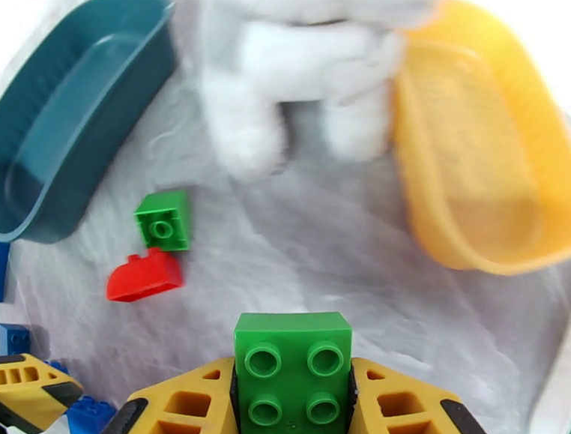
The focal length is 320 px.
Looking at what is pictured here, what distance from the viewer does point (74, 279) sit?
206mm

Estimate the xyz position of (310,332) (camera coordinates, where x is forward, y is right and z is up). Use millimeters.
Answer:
(77, 6, -29)

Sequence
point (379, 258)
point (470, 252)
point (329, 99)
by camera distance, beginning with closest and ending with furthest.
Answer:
1. point (470, 252)
2. point (329, 99)
3. point (379, 258)

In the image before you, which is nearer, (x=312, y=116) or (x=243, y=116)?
(x=243, y=116)

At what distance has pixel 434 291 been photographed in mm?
201

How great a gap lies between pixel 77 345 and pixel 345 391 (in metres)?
0.223

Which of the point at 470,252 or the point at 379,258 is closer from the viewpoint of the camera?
the point at 470,252

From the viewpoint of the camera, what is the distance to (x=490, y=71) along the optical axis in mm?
246

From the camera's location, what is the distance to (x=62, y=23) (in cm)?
21.1

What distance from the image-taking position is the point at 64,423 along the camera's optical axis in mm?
169

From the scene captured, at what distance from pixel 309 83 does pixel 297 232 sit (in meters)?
0.100

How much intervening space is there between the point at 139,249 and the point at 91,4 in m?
0.266

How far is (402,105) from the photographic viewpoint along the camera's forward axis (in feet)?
0.595

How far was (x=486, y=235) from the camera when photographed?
0.208 meters

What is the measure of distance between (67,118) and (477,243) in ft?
1.264

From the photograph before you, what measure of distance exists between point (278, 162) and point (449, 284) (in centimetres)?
15.0

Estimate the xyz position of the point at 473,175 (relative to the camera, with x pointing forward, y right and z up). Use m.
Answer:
(0.221, 0.152, 0.034)

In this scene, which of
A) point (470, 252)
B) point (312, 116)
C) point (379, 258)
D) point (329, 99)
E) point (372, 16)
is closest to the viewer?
point (372, 16)

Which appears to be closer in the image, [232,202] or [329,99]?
[329,99]

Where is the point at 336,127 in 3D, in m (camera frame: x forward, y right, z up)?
(0.209, 0.034, 0.061)

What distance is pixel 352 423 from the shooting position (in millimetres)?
65

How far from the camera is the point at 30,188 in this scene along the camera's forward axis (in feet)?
0.738

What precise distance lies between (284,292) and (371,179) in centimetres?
10.1
